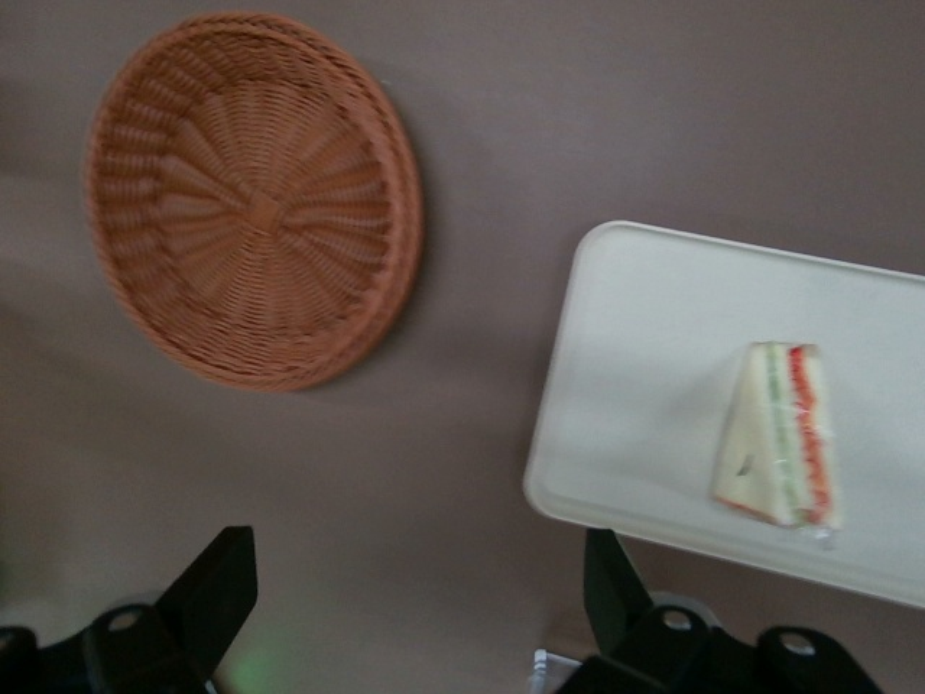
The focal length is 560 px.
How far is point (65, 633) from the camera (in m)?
0.652
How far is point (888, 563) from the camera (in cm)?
47.4
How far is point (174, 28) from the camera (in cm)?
41.7
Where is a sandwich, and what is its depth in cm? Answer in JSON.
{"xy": [779, 435], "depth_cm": 39.0}
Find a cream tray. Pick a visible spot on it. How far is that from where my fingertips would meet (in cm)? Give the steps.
Where the fingertips would meet: pixel (424, 534), depth ≈ 16.3 cm
Cream tray: pixel (651, 362), depth ≈ 46.9 cm
Forward = object depth − fingertip depth = 46.9 − 16.3 = 30.6 cm
Right of the fingertips ≈ 16.7 cm
Down from the fingertips ≈ -4.6 cm
Straight-line distance = √(forward² + right² + down²) = √(30.6² + 16.7² + (-4.6)²) = 35.2 cm
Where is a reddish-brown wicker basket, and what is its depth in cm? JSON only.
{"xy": [255, 197], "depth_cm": 48.1}
